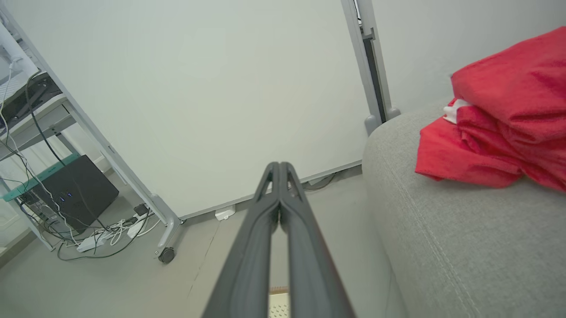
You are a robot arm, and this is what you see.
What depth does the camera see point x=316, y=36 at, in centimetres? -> 63.1 centimetres
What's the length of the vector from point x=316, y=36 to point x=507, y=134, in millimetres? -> 562 millimetres
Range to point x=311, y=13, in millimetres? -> 603 millimetres
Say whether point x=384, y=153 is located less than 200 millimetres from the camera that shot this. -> no
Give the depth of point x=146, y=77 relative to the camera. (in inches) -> 28.2 inches
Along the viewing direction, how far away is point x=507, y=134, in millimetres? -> 193 millimetres
